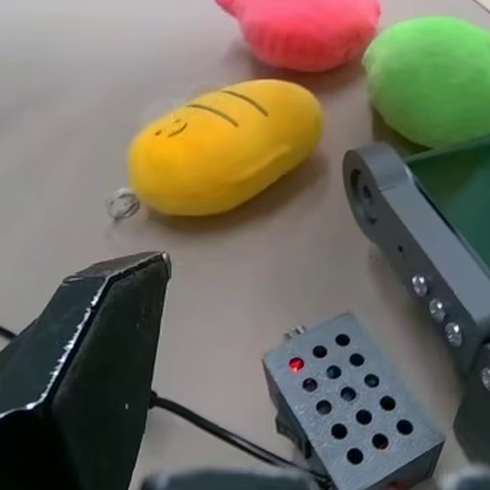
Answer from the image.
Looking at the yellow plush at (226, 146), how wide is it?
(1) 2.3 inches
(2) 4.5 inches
(1) 2.3 inches
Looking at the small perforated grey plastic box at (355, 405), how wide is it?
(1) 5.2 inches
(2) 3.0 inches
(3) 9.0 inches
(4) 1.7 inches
(4) 1.7 inches
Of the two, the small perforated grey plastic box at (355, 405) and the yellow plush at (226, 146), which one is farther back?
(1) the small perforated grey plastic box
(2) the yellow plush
(2) the yellow plush
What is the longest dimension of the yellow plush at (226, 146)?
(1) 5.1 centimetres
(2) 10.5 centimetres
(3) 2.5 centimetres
(2) 10.5 centimetres
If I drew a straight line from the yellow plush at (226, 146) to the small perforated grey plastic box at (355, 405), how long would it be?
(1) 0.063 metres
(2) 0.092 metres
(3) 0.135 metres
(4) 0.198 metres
(3) 0.135 metres
